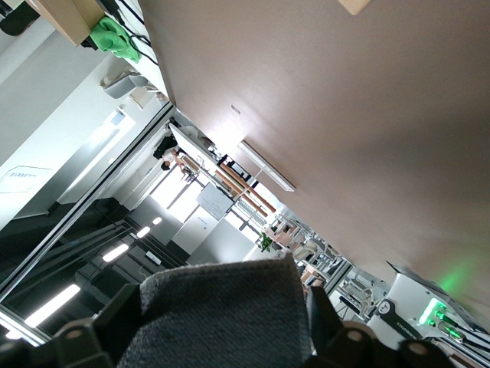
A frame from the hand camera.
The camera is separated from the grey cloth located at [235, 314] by 14.1 centimeters.
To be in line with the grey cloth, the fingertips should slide 0.5 centimeters right.
